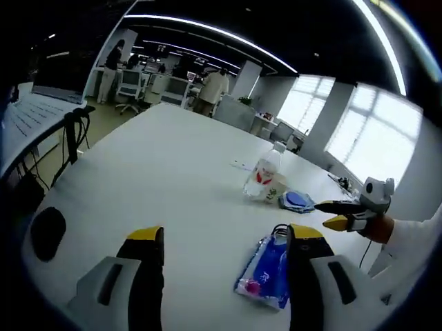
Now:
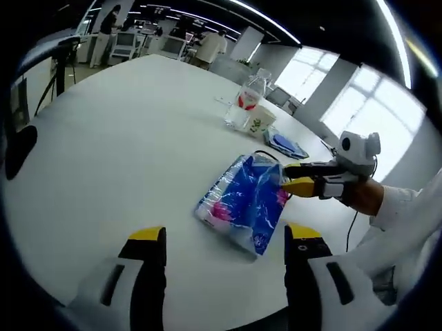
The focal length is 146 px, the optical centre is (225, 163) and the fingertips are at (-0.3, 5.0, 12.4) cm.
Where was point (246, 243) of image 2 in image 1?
[272, 304]
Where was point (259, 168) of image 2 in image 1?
[280, 246]
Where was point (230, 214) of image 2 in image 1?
[260, 286]
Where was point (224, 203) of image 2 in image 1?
[255, 281]
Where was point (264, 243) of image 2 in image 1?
[285, 299]
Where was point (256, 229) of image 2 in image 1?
[280, 294]
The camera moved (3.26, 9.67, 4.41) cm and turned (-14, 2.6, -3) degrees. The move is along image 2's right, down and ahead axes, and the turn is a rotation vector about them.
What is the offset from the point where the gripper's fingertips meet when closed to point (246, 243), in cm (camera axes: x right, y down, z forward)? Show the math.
Same point in image 1: (272, 304)
Lens distortion: too large to triangulate
Depth by eye ≈ 14.6 cm
Right of the camera ≈ 2.4 cm
Down from the camera ≈ 9.0 cm
Offset = (right, down, depth) − fingertips = (2.4, 9.0, 14.6) − (-0.3, 5.0, 12.4) = (2.7, 4.0, 2.2) cm
Between the fingers? no
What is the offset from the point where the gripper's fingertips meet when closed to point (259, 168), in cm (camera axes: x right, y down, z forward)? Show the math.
Same point in image 1: (280, 246)
Lens distortion: too large to triangulate
Depth by eye ≈ 22.2 cm
Right of the camera = (x − centre x) × depth / focal length = (259 − 225) × 22.2 / 146 = 5.2 cm
Down from the camera = (y − centre y) × depth / focal length = (168 − 163) × 22.2 / 146 = 0.8 cm
Offset = (right, down, depth) − fingertips = (5.2, 0.8, 22.2) − (-0.3, 5.0, 12.4) = (5.5, -4.2, 9.8) cm
Between the fingers? no
